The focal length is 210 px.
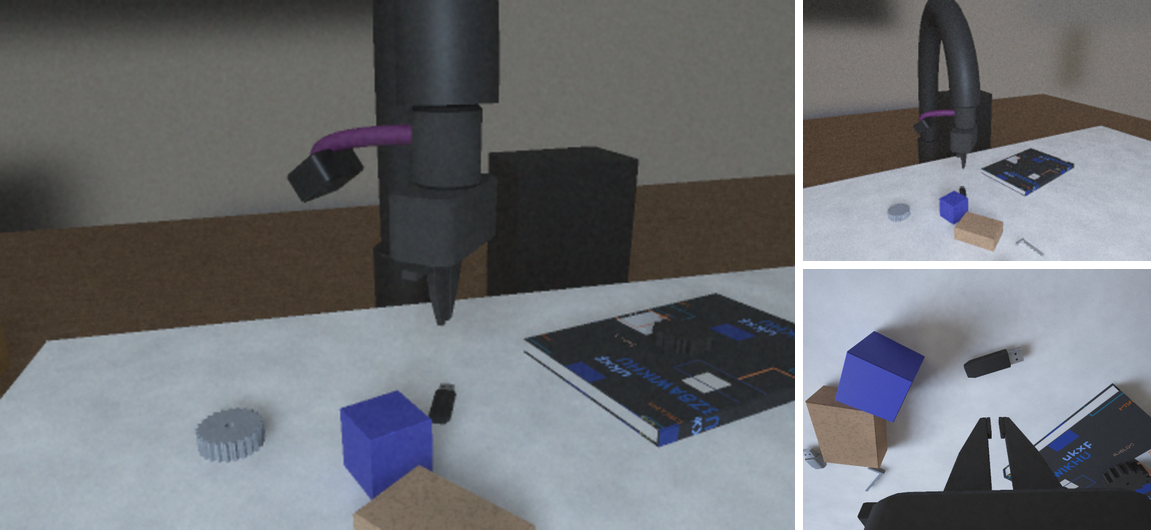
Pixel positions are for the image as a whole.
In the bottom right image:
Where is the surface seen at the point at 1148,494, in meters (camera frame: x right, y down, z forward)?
(0.242, 0.134, 0.289)

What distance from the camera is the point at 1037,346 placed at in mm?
178

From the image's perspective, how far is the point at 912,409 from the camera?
0.21m

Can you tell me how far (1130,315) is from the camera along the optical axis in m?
0.16

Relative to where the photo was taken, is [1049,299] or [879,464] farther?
[879,464]

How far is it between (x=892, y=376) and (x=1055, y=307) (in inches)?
5.21

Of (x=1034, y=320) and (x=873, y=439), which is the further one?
(x=873, y=439)

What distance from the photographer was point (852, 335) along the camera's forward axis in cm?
16.9

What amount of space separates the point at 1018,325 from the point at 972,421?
0.11m

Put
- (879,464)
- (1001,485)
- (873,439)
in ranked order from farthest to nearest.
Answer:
(1001,485), (879,464), (873,439)

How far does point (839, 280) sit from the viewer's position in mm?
147

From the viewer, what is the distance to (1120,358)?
0.18m

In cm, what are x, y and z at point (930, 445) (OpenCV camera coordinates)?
(-5.5, 5.4, 24.4)

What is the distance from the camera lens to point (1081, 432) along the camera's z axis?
8.58 inches

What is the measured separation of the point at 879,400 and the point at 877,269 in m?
0.09

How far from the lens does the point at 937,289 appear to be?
0.15 metres

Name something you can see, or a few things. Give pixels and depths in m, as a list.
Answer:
- box (847, 431): 0.192 m
- plug (814, 459): 0.241 m
- book (1098, 441): 0.226 m
- USB stick (993, 362): 0.177 m
- block (878, 375): 0.140 m
- hex key (876, 478): 0.270 m

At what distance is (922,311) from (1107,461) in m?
0.26
